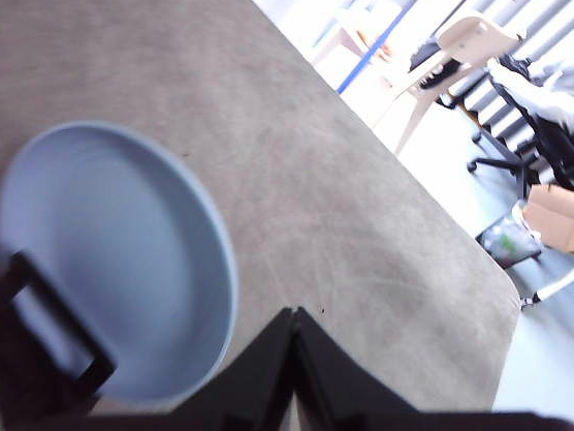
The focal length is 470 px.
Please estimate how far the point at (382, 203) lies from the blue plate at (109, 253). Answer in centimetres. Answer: 46.6 centimetres
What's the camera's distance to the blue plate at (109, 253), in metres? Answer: 0.345 metres
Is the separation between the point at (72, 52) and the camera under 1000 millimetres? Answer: yep
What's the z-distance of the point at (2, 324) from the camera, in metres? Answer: 0.346 metres
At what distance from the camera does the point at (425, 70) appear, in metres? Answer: 1.607 metres
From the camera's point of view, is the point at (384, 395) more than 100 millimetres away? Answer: nope
